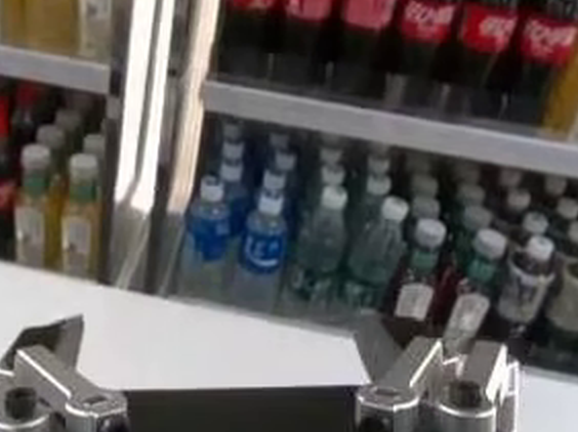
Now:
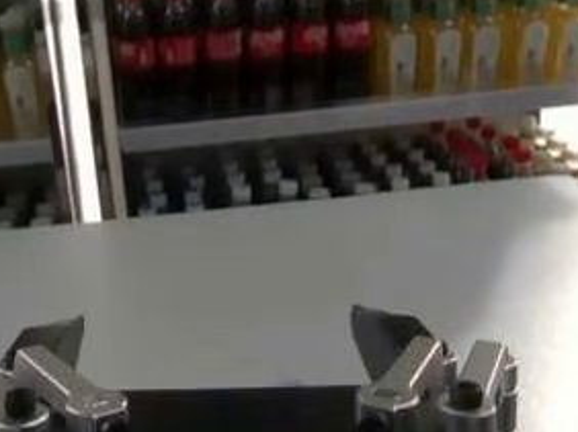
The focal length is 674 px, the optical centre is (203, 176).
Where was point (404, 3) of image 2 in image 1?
out of view
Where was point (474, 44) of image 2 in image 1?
out of view
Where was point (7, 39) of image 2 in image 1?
out of view
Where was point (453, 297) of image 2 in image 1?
out of view
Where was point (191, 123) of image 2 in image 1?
[295, 98]
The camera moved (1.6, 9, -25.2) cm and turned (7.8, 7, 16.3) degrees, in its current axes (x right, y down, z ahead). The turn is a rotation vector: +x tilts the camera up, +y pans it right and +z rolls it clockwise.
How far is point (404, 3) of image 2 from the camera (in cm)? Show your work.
In image 1: out of view, so can't triangulate
Estimated depth ≈ 108.7 cm
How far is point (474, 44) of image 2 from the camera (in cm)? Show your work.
In image 1: out of view, so can't triangulate
Estimated depth ≈ 110.6 cm
